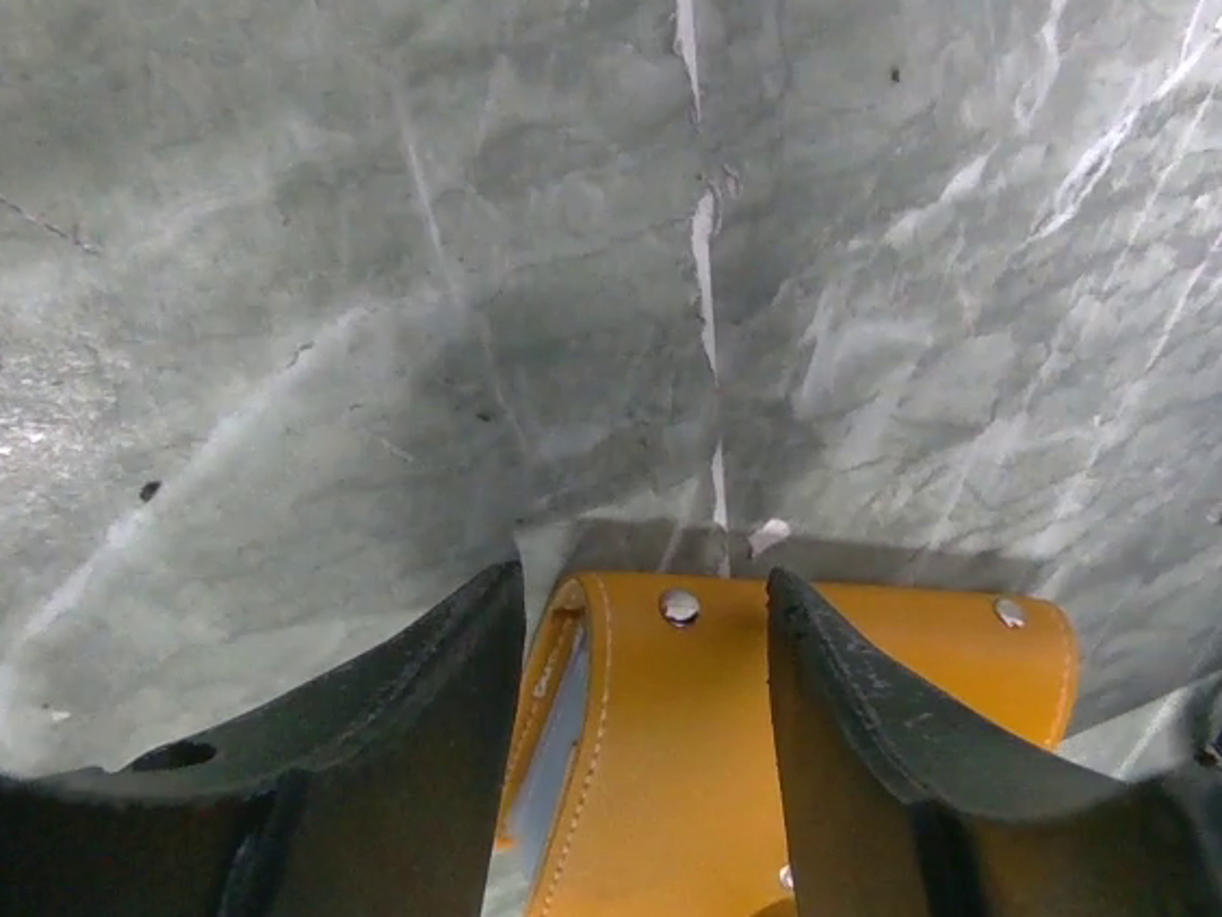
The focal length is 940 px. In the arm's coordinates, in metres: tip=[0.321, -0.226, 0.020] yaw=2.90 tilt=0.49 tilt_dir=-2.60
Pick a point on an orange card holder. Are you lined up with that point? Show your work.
Orange card holder: pixel (642, 790)
Where the gripper would land: (643, 585)
Gap right in the picture ≈ -0.005 m
Gap up in the picture ≈ -0.028 m
Picture right, in the arm's axes = (cos(yaw), sin(yaw)) = (cos(2.90), sin(2.90)) = (-0.971, 0.239)
Picture up, in the arm's axes = (-sin(yaw), cos(yaw)) = (-0.239, -0.971)
Move = gap right · picture right + gap up · picture up = -0.005 · (-0.971, 0.239) + (-0.028) · (-0.239, -0.971) = (0.012, 0.026) m
Goal = tip + move = (0.321, -0.226) + (0.012, 0.026) = (0.333, -0.200) m
Distance to move = √(0.012² + 0.026²) = 0.029 m
Lined up (within 0.02 m)? 0.029 ≥ 0.02, so no
